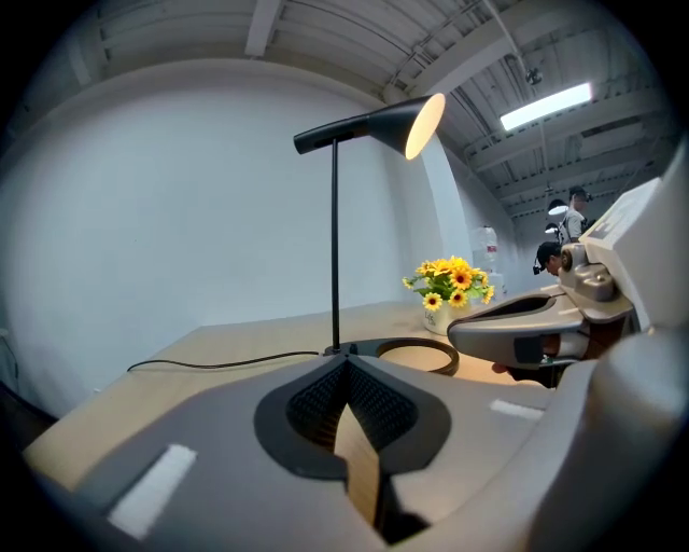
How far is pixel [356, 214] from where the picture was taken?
Estimated at 38.6 in.
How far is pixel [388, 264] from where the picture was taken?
Estimated at 41.9 in.
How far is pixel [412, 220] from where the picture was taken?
Estimated at 47.0 in.
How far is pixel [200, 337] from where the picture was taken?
Estimated at 14.9 in.
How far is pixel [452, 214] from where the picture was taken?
Estimated at 45.9 in.
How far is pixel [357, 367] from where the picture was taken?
Estimated at 3.5 in.
